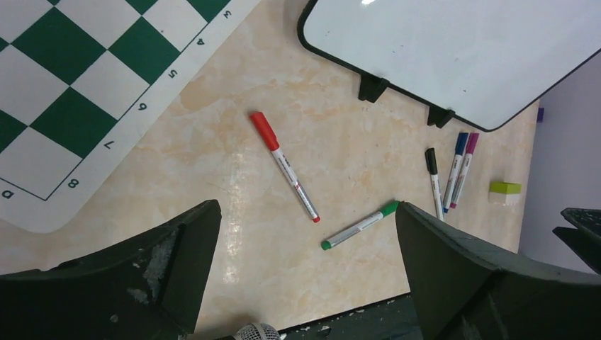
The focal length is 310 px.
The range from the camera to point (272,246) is 0.326 meters.
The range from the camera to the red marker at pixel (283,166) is 0.314 meters.
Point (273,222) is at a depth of 0.324 meters.
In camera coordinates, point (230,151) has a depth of 0.289 meters.
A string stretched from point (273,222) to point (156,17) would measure 0.212 meters.
